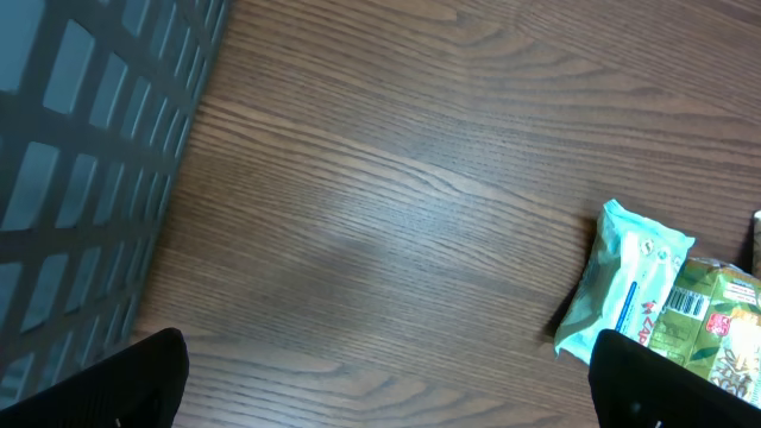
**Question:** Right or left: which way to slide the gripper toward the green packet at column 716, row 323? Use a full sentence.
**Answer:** The green packet at column 716, row 323 lies to the gripper's right.

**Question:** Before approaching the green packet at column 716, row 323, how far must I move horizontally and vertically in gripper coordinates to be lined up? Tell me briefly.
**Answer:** Go 25.2 cm to the right and 12.8 cm down.

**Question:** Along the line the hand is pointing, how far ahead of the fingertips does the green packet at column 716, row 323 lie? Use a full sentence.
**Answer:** Depth-wise, along the approach, the green packet at column 716, row 323 lies in front of the fingers by 15.3 cm.

